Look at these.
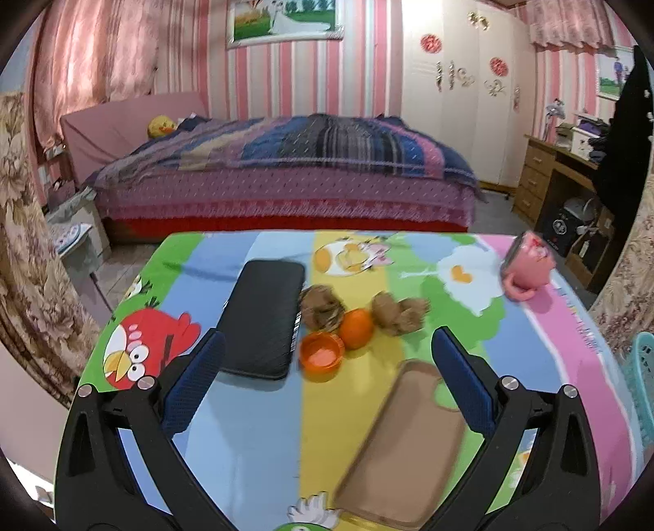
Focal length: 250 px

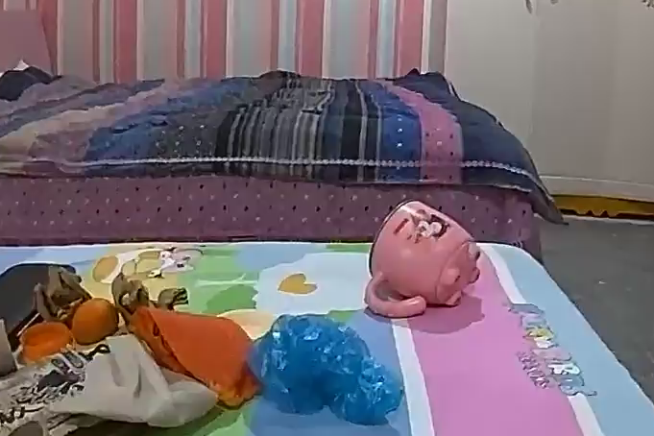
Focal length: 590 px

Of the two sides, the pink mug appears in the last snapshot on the right.
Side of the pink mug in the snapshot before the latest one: right.
